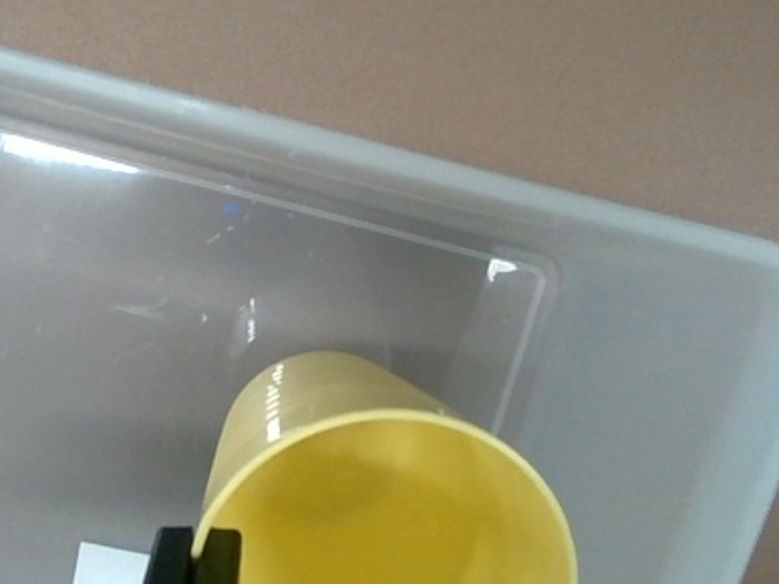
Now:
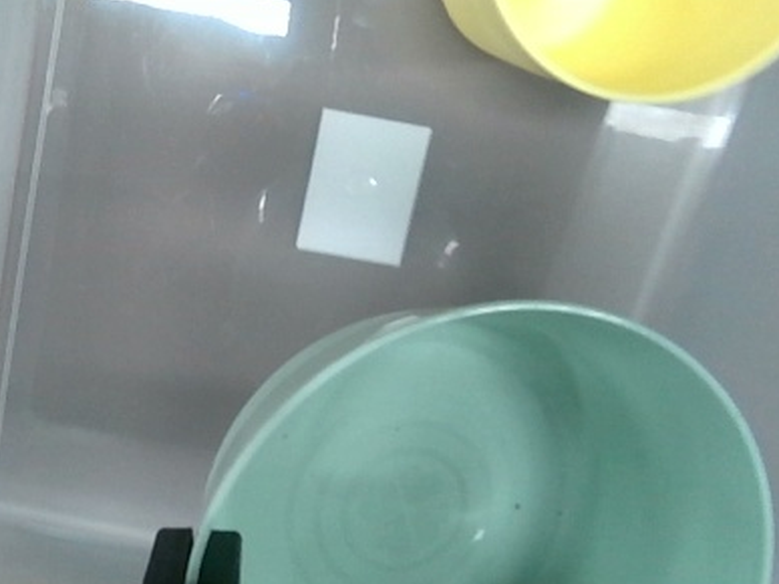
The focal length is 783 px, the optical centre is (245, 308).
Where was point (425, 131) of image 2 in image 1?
hidden
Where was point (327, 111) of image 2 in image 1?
[83, 543]
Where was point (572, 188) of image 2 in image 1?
out of view
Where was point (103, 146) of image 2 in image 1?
out of view
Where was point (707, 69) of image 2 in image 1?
out of view
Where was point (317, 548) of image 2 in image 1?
out of view
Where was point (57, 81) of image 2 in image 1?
out of view
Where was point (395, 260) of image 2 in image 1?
out of view
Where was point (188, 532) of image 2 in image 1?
on the gripper
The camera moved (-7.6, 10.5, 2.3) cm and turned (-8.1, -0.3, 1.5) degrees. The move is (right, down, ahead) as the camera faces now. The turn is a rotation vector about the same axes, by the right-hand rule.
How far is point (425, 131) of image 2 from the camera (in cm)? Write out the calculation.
Same point in image 1: hidden, so can't triangulate
Depth ~ 25.0 cm
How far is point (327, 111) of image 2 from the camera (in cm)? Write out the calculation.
Same point in image 1: (83, 543)
Lens distortion: small
With the camera's turn undone = (83, 543) rotated by (8.1, 0.3, -1.5) degrees = (97, 430)
Parallax in y = 430 - 111 = 319 px
Pixels from centre = 430 - 308 = 122 px
Depth = (focal length * move down - pixels from centre * move ahead) / parallax = (783 * 10.5 - 122 * 2.3) / 319 = (8221.5 - 280.6) / 319 = 7940.9 / 319 = 24.9 cm
